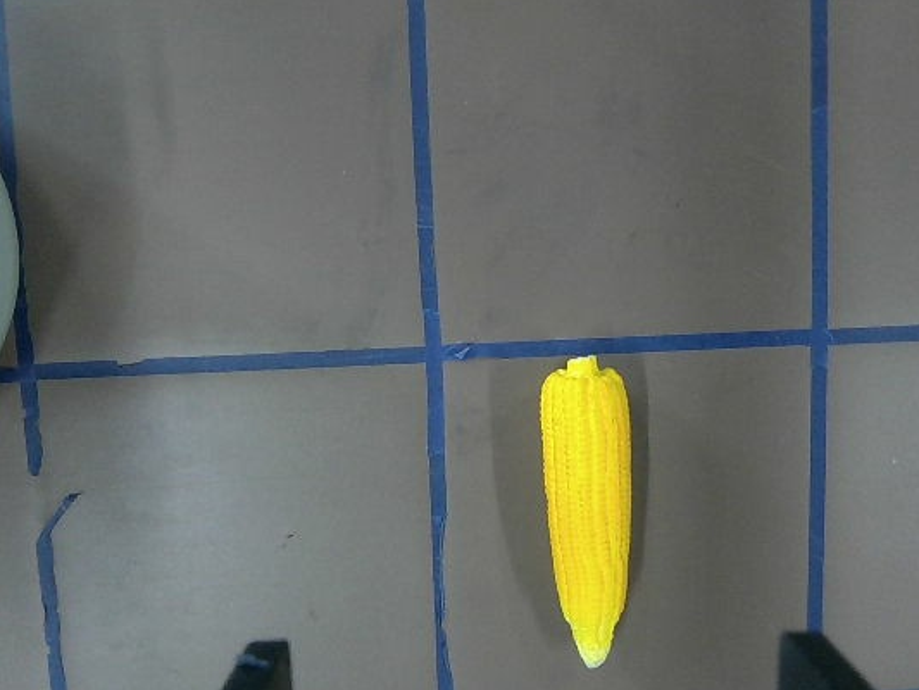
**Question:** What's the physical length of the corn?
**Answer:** 18.6 cm

